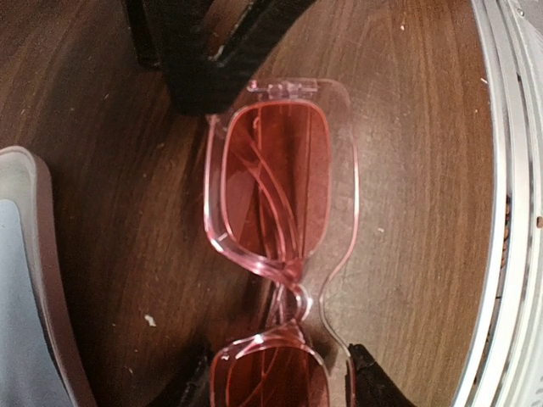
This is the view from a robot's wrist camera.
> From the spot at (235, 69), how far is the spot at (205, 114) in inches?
I'd say 0.6 inches.
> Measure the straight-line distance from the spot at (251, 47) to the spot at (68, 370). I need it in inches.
Around 4.7 inches, point to point.
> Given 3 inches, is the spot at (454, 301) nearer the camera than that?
No
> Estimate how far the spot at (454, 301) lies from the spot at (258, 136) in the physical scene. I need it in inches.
Approximately 4.7 inches.
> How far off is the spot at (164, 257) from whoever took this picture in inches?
Somewhere near 3.8 inches.
